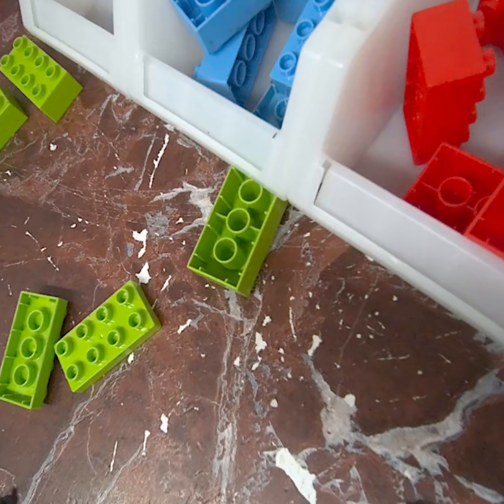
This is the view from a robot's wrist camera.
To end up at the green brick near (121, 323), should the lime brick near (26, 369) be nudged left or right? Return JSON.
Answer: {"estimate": "right"}
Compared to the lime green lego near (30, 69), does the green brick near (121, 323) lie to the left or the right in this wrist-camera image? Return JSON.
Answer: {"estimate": "right"}
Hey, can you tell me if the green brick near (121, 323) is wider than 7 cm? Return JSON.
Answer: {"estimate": false}
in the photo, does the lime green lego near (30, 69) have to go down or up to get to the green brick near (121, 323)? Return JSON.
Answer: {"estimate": "down"}
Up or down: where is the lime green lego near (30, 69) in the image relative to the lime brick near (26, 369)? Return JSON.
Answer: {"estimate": "up"}
